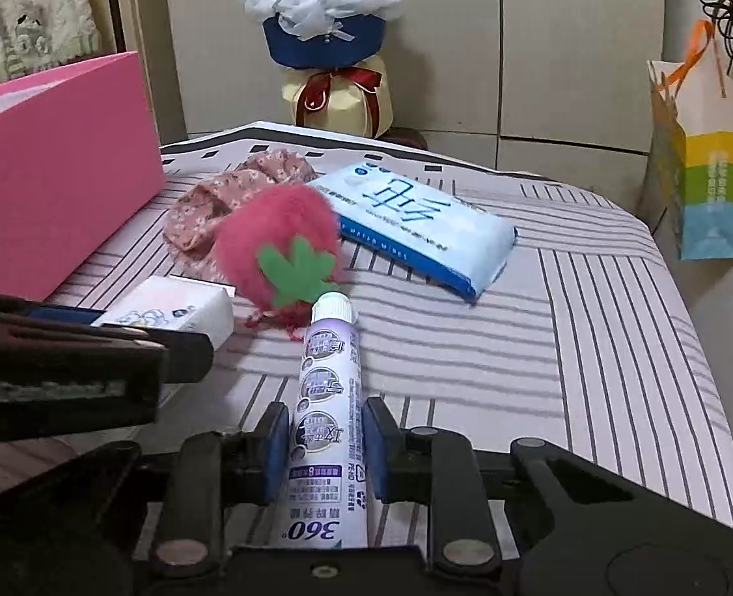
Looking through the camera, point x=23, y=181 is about 21 centimetres away.
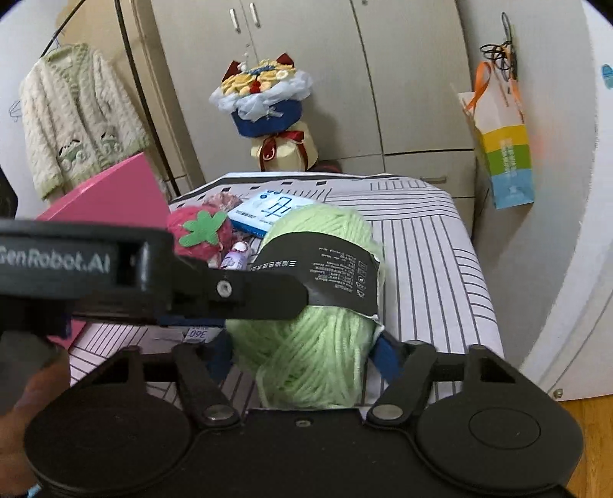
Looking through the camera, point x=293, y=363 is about 11 centimetres away.
